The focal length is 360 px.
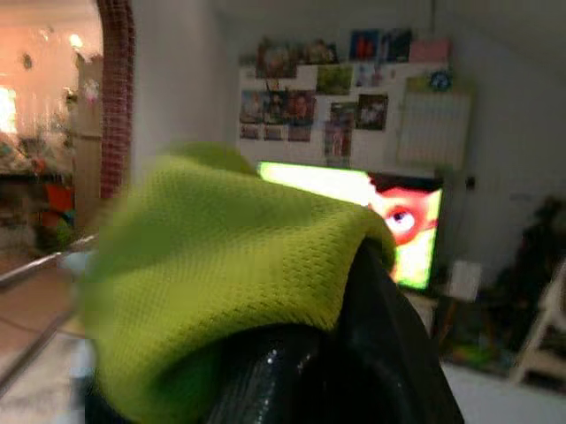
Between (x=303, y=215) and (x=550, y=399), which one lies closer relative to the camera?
(x=303, y=215)

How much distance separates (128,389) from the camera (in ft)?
0.220

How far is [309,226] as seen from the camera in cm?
7.1

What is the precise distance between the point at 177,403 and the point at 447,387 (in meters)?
0.048

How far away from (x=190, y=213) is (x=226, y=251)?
15 millimetres

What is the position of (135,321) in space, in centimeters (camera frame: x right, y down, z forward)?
(-3.0, 2.3, 7.2)

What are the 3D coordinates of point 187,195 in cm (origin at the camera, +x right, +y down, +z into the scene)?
(-2.3, -0.3, 8.5)

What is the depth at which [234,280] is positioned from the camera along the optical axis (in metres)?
0.065

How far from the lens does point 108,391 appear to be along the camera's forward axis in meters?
0.072

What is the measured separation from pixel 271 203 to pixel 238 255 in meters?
0.014

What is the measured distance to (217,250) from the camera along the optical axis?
76 mm

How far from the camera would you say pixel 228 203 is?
81 mm

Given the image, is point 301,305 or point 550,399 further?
point 550,399

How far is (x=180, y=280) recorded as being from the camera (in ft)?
0.241

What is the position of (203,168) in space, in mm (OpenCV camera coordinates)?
(-20, -10, 91)

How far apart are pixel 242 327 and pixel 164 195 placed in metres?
0.044

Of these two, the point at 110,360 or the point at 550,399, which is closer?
the point at 110,360

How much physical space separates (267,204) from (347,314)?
2.9cm

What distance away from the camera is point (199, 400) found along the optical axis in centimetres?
6.4

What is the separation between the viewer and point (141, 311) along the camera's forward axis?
7.3 centimetres
